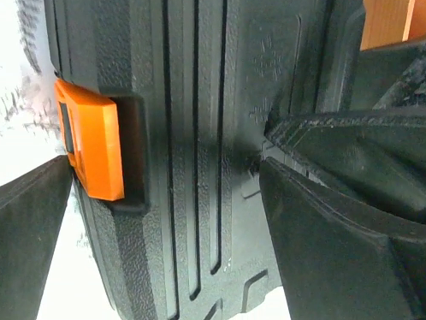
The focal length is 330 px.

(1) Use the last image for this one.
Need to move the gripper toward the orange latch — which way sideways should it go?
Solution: left
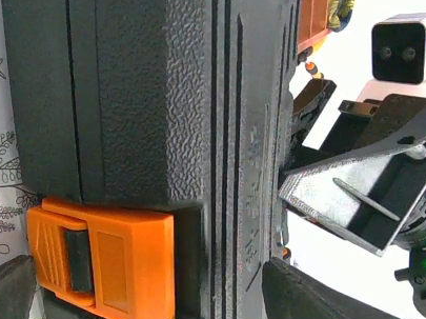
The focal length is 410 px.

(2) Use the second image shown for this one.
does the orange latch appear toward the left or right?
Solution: left
